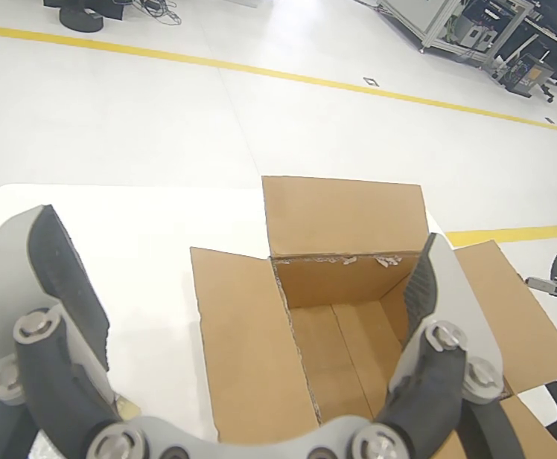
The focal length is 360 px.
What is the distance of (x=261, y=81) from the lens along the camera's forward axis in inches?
92.86

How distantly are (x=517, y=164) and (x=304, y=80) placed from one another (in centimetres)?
202.9

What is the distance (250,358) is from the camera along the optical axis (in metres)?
0.360

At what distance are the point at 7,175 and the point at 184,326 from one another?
1175 mm

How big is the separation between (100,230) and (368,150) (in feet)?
6.627

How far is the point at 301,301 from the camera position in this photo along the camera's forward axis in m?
0.599

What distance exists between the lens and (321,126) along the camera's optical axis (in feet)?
7.521

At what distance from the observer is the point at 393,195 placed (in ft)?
1.979

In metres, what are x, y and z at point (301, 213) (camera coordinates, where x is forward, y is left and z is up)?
(0.509, -0.033, 0.023)

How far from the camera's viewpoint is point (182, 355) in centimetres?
52.2

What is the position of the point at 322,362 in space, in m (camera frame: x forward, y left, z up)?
(0.581, -0.071, -0.214)

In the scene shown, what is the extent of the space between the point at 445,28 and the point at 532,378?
15.809ft

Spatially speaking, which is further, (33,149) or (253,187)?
(253,187)

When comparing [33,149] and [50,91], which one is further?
[50,91]

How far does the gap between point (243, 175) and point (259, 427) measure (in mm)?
1499

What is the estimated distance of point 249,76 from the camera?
2.344 m

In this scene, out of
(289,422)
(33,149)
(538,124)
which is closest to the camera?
(289,422)

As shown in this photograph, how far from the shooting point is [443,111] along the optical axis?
324.2cm

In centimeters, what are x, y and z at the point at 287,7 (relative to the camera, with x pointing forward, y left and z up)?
(343.5, -9.7, 220.6)

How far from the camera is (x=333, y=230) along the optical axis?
20.68 inches

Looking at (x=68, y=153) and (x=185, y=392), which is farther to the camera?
(x=68, y=153)

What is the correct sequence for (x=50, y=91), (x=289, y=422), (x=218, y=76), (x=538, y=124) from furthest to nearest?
(x=538, y=124) > (x=218, y=76) > (x=50, y=91) > (x=289, y=422)

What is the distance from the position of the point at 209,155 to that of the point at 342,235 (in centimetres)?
134.0
